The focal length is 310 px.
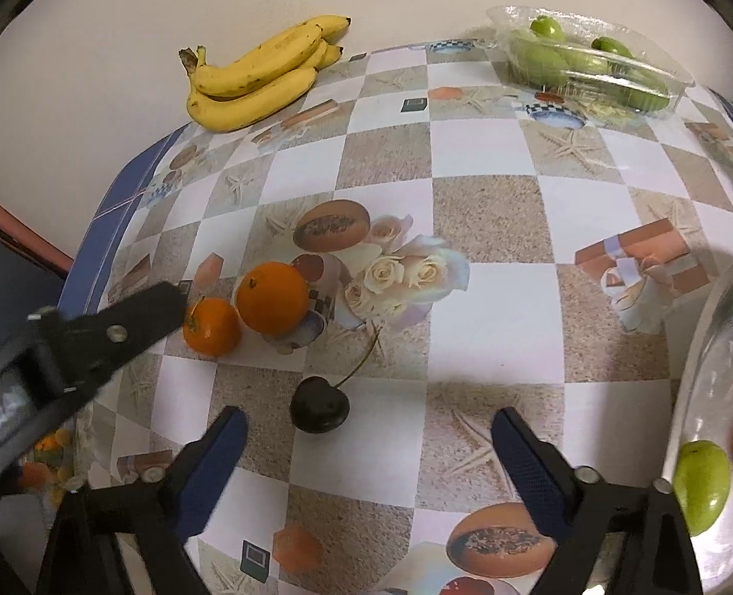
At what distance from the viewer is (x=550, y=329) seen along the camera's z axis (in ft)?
0.427

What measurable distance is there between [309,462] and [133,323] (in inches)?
4.30

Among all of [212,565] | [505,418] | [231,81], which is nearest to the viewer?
[505,418]

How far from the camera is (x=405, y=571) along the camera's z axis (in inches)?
4.07

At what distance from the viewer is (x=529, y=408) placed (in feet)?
0.395

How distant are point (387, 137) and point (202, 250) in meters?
0.172

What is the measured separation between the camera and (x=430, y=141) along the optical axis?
0.650 feet

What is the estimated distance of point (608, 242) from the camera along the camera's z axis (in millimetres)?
134

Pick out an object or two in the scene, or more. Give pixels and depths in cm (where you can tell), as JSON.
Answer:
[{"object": "oranges", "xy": [212, 326], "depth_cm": 16.3}, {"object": "metal plate", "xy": [700, 380]}, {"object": "dark cherry", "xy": [319, 411], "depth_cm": 13.2}]

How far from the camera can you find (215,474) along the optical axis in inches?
2.73

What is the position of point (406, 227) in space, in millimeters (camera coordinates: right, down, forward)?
(23, -40, 177)

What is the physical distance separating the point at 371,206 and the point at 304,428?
5.29 inches

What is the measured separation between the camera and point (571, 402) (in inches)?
4.50

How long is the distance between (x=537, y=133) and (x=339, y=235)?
159 millimetres

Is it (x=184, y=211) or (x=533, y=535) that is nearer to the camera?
(x=533, y=535)

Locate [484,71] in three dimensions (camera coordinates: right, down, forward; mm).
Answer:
(111, -221, 226)

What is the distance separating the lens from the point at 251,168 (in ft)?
0.834
